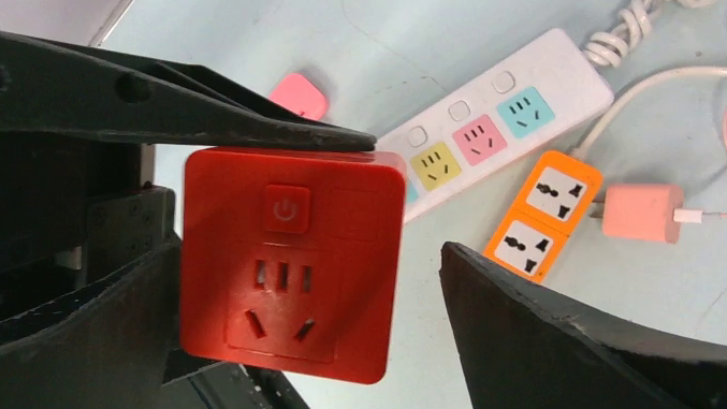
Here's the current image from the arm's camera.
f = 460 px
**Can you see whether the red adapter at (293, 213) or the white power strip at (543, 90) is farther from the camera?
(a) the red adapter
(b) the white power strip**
b

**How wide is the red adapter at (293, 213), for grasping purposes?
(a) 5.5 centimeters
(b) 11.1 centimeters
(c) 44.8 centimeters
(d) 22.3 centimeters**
a

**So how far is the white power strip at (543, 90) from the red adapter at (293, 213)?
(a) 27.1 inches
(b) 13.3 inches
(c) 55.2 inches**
b

